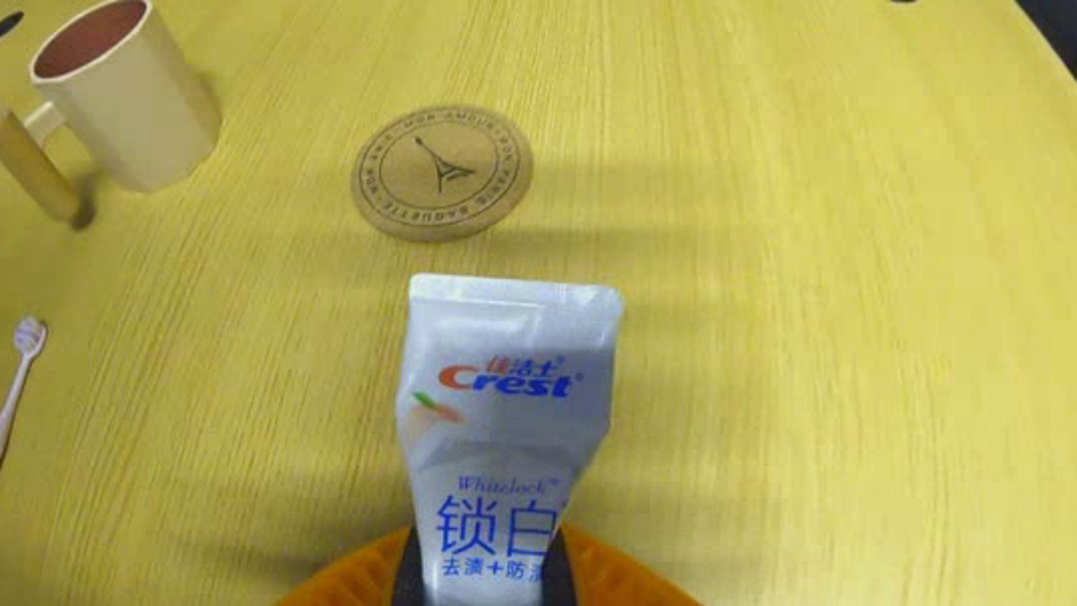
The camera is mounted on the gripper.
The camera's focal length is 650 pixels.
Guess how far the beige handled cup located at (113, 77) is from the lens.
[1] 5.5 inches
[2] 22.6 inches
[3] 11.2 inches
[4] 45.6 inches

3

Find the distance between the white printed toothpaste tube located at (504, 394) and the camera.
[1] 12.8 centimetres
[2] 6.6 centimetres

1

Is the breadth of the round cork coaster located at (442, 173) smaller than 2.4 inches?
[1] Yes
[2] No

2

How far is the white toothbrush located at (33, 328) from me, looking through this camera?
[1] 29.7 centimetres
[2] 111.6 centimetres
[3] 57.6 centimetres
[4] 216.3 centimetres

1

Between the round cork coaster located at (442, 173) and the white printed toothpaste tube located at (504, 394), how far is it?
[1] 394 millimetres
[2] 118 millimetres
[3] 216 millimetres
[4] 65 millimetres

3

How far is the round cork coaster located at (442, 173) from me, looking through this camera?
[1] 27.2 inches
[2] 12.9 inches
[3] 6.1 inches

2

